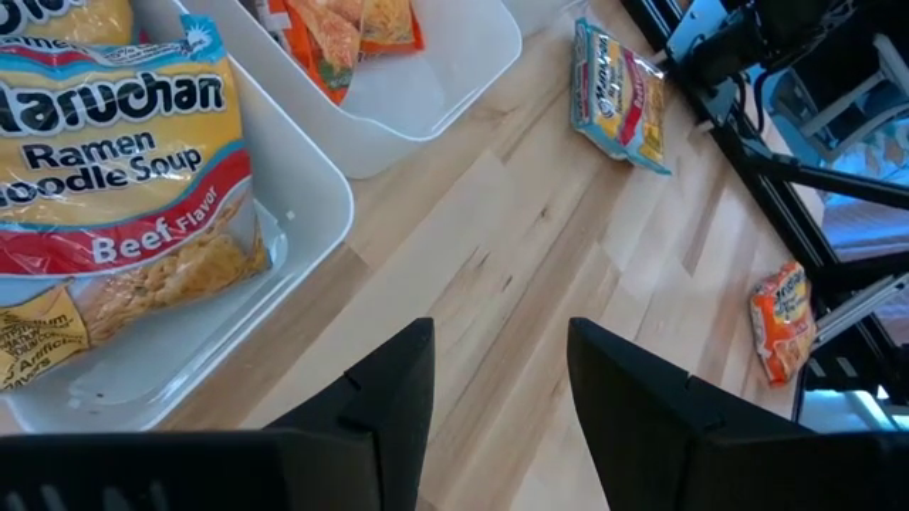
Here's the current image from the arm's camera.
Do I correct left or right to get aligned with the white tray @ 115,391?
left
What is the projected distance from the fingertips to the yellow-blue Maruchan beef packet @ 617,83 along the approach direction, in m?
0.387 m
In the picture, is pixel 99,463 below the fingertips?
yes
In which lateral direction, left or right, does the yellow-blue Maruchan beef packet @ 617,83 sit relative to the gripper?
right
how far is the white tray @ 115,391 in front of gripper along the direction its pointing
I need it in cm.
7.6 cm
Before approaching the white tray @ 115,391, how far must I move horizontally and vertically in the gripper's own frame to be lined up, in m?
left 0.166 m; down 0.071 m
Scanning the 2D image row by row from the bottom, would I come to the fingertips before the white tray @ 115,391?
no
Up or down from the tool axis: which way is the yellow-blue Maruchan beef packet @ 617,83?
up
